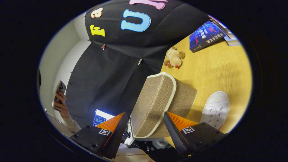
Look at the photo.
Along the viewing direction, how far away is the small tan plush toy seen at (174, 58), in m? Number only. 0.43
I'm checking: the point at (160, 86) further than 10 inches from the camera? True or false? false
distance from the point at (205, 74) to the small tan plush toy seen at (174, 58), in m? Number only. 0.26
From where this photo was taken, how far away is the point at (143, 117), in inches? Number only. 8
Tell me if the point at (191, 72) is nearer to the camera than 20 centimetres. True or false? false
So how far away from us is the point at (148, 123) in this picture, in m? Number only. 0.19
